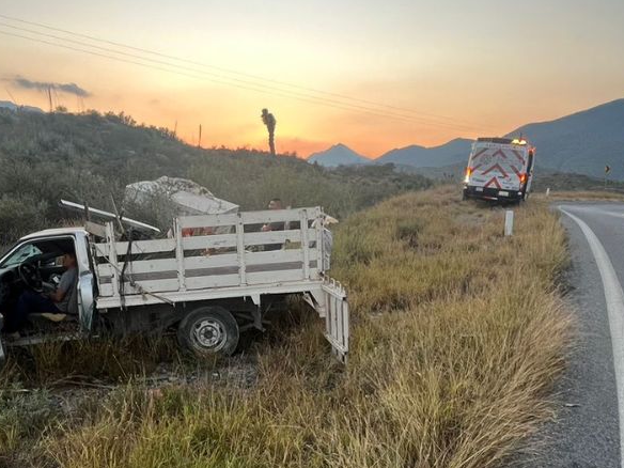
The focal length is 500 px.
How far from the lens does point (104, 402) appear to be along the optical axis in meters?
3.69

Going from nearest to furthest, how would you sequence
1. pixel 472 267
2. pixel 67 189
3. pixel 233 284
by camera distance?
pixel 233 284 → pixel 472 267 → pixel 67 189

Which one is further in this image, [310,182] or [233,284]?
[310,182]

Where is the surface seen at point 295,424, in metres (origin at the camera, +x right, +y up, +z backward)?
(-0.12, -1.23, -3.12)

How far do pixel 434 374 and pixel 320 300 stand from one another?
206cm

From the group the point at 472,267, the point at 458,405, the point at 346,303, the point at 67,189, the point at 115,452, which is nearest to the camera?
the point at 115,452

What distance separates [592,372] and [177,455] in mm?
3308

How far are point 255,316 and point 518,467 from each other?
11.1 ft

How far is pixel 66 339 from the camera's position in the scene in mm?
5119

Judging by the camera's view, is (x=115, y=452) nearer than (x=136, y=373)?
Yes

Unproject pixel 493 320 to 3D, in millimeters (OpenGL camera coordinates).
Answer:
(1627, -819, -4873)

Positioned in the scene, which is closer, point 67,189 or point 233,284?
point 233,284

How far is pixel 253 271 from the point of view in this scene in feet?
18.6

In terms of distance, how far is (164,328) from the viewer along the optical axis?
219 inches

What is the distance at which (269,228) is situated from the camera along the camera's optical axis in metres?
9.33

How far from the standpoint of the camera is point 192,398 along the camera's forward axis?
382 cm

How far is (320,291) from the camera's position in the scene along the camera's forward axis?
547cm

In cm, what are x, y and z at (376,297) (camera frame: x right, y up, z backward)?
(83, -89, -697)

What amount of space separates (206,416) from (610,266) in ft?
25.9

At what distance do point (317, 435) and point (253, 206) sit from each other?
16174mm

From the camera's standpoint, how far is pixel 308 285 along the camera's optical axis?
554 centimetres

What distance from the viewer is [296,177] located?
26298mm

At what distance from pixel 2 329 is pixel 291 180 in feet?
65.3
